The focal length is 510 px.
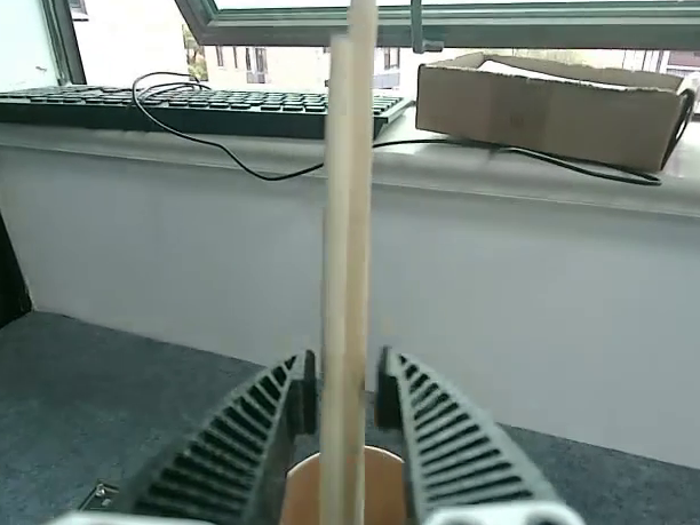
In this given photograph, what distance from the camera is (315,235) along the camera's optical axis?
0.52m

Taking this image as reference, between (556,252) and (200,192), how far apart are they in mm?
361

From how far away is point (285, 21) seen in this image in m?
1.00

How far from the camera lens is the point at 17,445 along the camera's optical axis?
0.52 metres

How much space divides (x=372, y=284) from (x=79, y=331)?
17.33 inches

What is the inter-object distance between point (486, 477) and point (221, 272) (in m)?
0.53

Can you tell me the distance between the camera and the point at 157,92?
596mm

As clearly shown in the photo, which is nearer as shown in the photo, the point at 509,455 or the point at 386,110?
the point at 509,455

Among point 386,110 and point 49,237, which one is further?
point 49,237

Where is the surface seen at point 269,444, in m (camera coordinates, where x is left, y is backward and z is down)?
(0.015, -0.094, 0.033)

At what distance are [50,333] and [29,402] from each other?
0.15 m

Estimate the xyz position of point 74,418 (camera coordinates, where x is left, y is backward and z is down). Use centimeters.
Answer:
(28.9, -54.9, 16.4)

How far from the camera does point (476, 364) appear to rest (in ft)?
1.65

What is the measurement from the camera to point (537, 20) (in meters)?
0.82

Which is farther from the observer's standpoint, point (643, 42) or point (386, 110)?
point (643, 42)

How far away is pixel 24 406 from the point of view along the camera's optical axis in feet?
1.88

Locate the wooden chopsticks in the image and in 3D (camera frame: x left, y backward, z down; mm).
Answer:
[347, 193], at (1, -117, -16)

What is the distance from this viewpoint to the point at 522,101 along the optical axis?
39.0cm
